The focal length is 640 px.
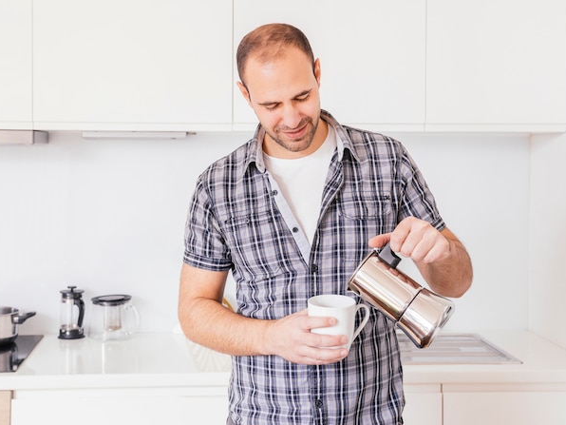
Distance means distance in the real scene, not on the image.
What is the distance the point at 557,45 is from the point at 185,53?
4.00ft

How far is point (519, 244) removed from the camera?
2.48 meters

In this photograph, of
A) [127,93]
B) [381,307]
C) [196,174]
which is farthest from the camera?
[196,174]

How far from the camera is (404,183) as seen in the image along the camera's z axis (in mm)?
1446

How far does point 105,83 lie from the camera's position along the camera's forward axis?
6.77ft

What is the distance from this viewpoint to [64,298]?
231 centimetres

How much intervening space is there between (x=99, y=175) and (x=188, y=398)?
0.95 metres

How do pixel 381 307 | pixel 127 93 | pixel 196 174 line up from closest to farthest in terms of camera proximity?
pixel 381 307 → pixel 127 93 → pixel 196 174

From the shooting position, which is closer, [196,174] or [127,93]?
[127,93]

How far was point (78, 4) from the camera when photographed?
2055mm

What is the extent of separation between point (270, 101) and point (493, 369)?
115 cm

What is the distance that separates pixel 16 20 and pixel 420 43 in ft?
4.24

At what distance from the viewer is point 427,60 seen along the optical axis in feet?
6.86

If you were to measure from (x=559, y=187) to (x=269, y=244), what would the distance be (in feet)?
4.25

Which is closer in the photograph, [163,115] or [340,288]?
[340,288]

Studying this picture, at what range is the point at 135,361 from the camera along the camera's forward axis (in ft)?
6.71

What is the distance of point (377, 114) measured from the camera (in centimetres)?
209

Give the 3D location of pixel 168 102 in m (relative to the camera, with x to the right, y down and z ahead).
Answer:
(-0.37, -0.36, 2.08)

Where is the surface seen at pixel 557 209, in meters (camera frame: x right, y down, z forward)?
(0.96, -0.01, 2.24)

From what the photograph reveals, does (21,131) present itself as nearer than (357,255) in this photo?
No

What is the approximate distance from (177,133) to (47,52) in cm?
48

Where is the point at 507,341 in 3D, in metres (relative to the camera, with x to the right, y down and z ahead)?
(0.80, 0.46, 2.30)

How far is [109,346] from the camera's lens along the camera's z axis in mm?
2238
